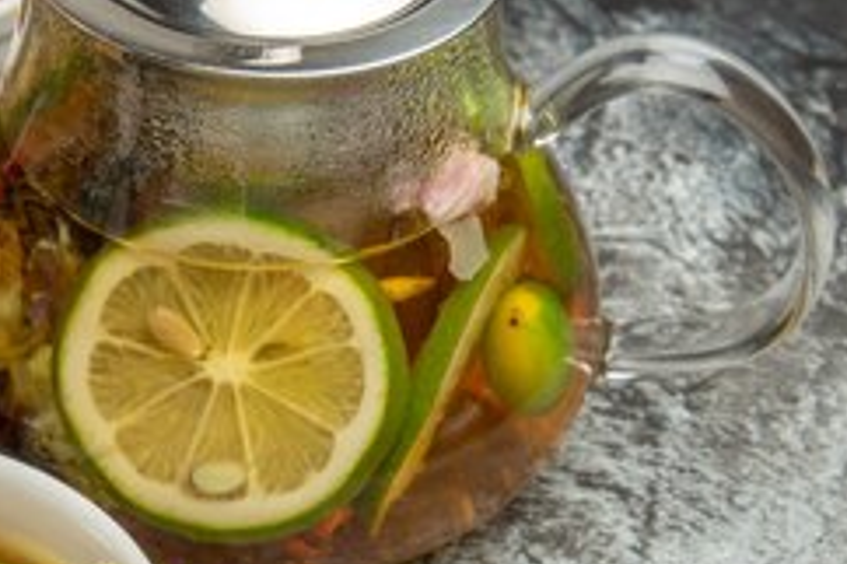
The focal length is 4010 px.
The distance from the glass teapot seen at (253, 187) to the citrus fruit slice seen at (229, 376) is 3.1 centimeters.
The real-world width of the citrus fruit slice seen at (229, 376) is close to 5.5 centimeters.
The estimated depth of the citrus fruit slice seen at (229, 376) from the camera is 64.3 centimeters.
